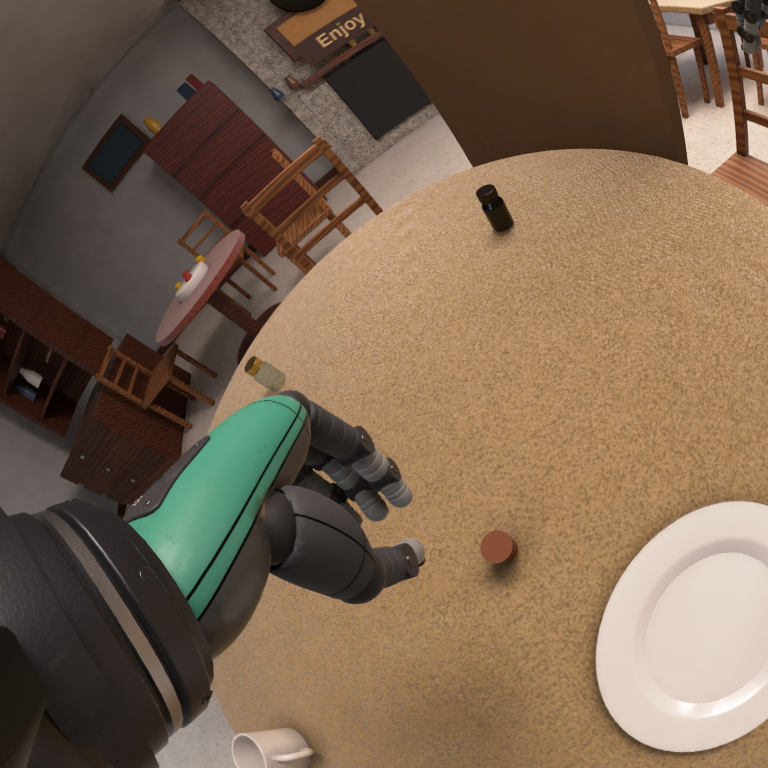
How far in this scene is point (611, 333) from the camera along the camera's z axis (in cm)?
41.6

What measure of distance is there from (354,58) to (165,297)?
3.893m

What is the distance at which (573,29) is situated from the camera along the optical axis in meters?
0.435

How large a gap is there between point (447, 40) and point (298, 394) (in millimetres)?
1382

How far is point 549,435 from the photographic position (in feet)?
1.343

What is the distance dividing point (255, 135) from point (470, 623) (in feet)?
13.496

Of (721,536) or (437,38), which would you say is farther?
(437,38)

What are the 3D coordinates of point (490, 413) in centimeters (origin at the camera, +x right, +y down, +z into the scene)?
(14.3, 4.0, 47.4)

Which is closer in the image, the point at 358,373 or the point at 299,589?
the point at 299,589

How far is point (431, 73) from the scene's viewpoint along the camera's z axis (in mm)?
1126

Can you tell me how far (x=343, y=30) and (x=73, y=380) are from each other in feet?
14.541

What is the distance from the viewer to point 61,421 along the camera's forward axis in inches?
102.59

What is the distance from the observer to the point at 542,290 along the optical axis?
0.518m

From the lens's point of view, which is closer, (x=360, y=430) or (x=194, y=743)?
(x=360, y=430)

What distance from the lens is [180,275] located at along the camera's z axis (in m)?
4.261

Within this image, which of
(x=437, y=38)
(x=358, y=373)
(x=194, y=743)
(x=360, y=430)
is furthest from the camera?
(x=194, y=743)

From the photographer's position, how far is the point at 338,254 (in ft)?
3.260

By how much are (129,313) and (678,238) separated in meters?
5.743

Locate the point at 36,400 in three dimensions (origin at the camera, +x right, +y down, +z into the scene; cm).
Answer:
(-343.4, 16.3, 242.2)

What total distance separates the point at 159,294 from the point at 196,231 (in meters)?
1.076

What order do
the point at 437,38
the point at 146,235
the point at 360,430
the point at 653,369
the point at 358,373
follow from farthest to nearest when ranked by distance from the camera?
the point at 146,235 > the point at 437,38 > the point at 358,373 > the point at 653,369 > the point at 360,430

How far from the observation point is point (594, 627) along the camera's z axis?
0.880ft

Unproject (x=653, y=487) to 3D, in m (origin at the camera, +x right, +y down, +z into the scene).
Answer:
(0.288, 0.111, 0.303)
